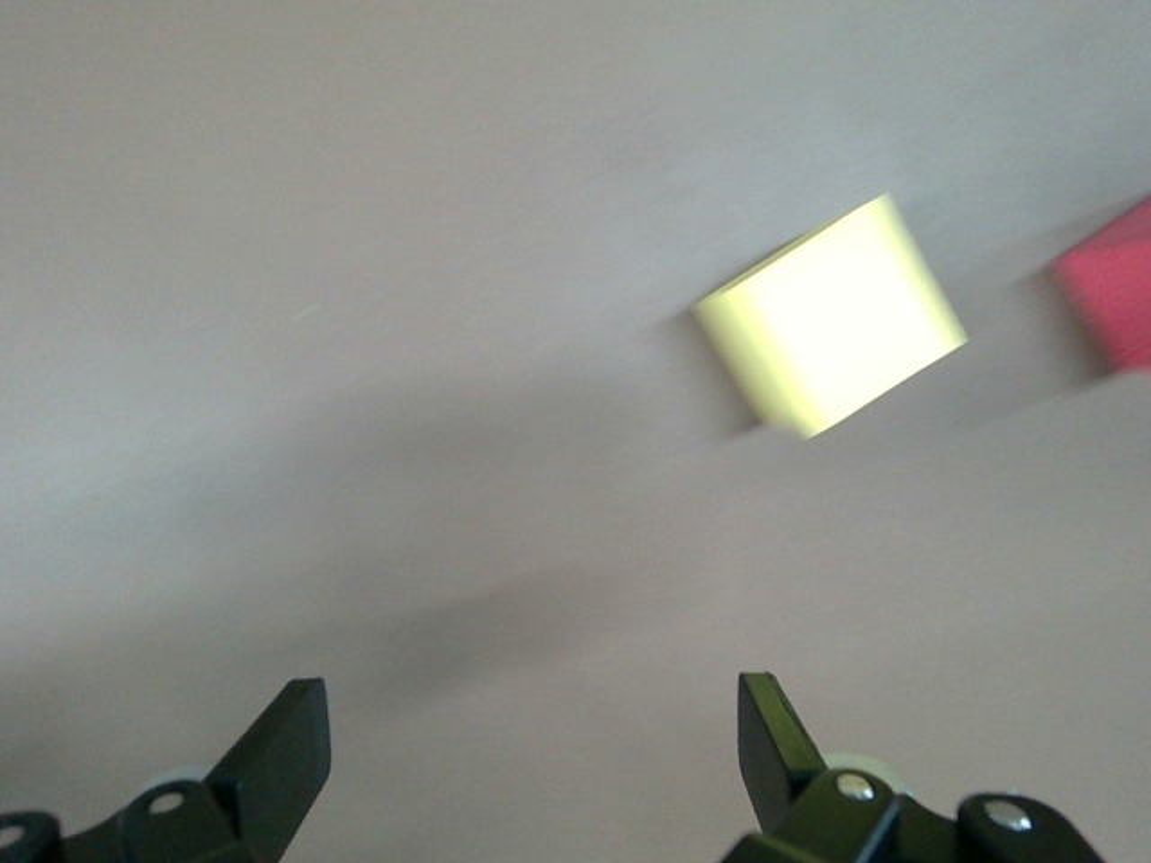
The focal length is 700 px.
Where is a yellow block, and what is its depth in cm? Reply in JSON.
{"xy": [846, 313], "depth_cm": 24.7}
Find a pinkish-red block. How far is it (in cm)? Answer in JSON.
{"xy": [1105, 274], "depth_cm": 28.7}
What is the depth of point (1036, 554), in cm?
32.1
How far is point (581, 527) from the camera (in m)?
0.319
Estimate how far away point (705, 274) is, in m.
0.305
